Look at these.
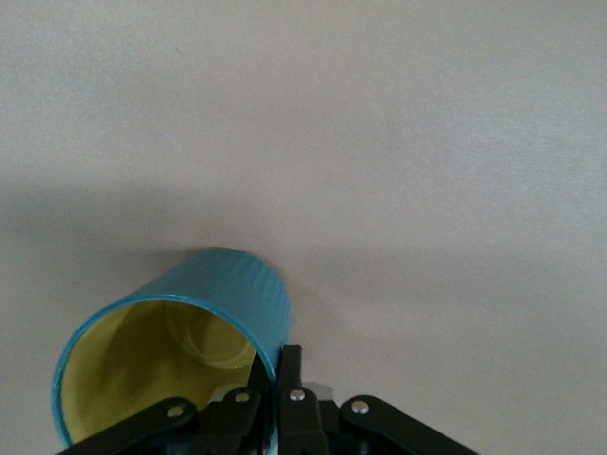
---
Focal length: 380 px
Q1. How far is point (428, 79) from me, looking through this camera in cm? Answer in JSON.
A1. {"result_cm": 21.0}

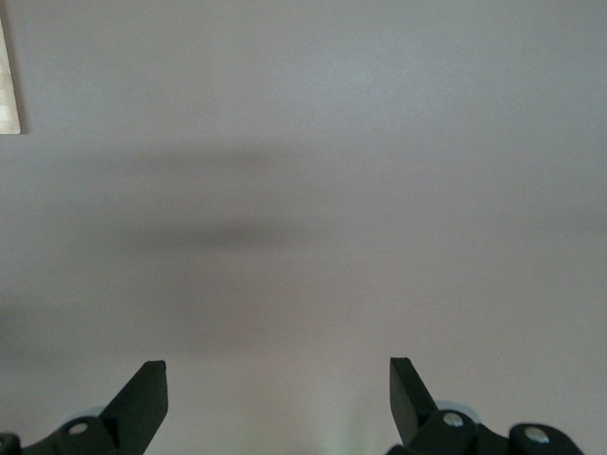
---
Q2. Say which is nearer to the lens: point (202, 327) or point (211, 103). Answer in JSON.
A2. {"result": "point (211, 103)"}

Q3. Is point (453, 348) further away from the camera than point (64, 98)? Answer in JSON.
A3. {"result": true}

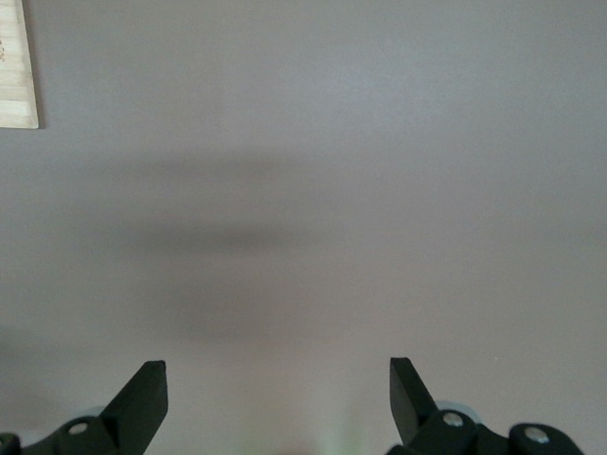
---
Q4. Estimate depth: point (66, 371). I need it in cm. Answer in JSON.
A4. {"result_cm": 63.2}

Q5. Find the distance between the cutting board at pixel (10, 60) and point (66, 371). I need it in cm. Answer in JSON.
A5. {"result_cm": 48.4}

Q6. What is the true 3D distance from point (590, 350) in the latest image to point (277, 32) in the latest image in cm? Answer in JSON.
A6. {"result_cm": 68.1}

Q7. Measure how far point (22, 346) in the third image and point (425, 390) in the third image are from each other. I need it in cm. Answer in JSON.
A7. {"result_cm": 72.7}

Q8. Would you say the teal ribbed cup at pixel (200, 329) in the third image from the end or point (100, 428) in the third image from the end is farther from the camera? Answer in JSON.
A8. {"result": "teal ribbed cup at pixel (200, 329) in the third image from the end"}

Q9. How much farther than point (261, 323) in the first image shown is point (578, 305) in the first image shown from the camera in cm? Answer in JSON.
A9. {"result_cm": 6.7}

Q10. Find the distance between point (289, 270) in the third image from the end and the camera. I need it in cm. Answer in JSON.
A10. {"result_cm": 22.5}

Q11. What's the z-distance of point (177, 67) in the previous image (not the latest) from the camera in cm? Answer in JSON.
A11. {"result_cm": 47.8}

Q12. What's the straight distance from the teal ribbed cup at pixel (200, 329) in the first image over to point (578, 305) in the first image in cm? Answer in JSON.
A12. {"result_cm": 22.5}

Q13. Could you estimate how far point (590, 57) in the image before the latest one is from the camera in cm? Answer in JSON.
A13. {"result_cm": 47.2}

